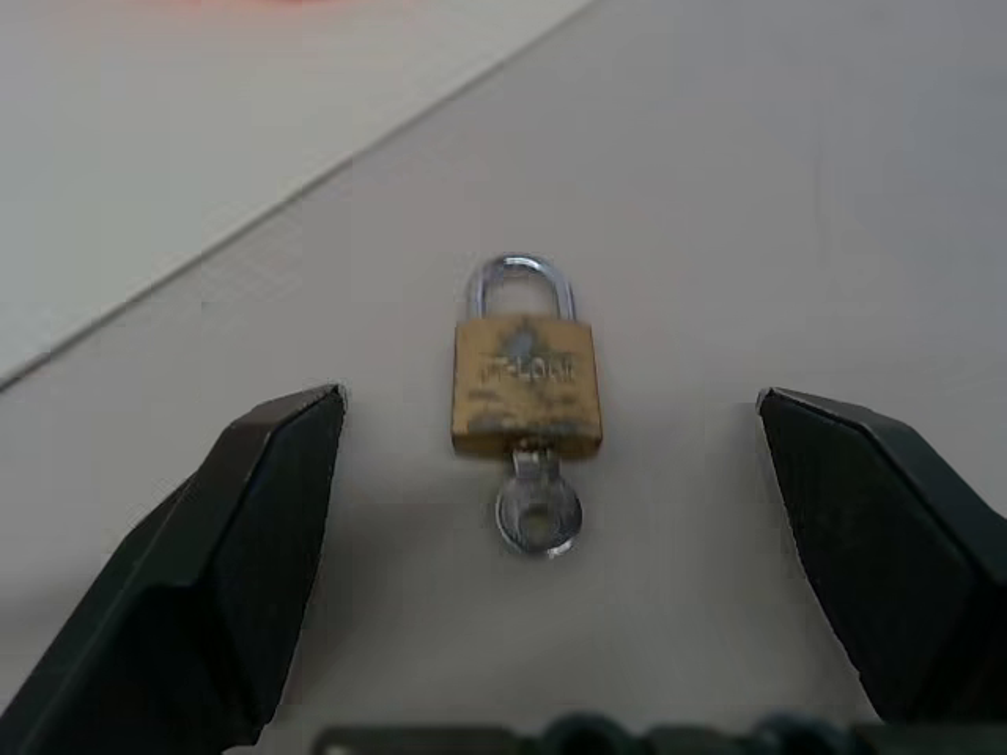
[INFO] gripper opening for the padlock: 2.2 cm
